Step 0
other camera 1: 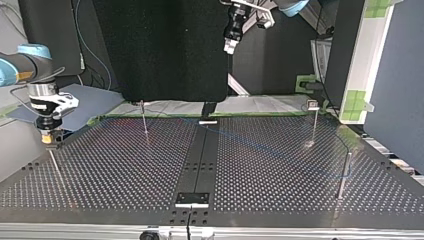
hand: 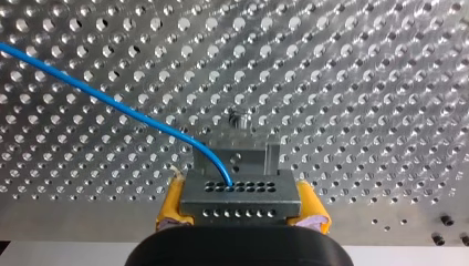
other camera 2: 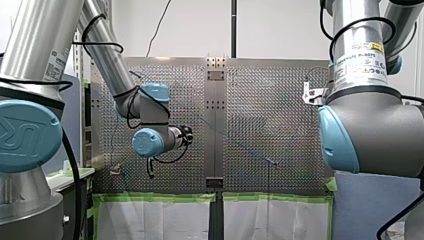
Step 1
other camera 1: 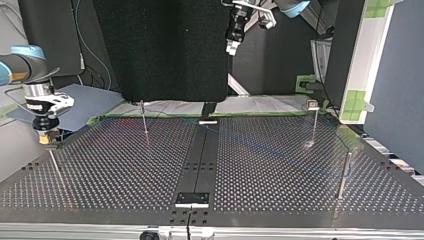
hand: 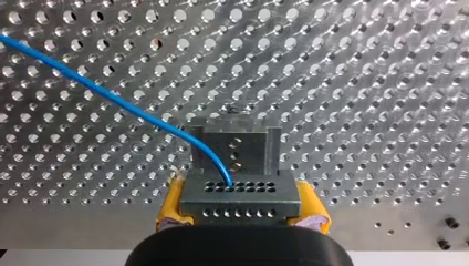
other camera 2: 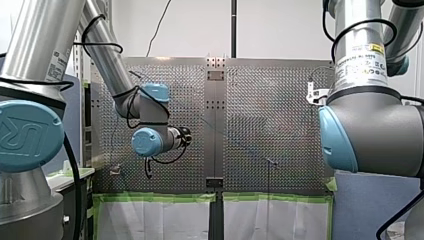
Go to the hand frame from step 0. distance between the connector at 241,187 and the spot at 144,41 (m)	0.167
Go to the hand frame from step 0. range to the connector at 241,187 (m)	0.132
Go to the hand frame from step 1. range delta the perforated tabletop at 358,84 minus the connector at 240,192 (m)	0.129
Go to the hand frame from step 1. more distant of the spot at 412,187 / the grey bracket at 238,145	spot at 412,187
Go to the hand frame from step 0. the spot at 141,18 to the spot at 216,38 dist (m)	0.056
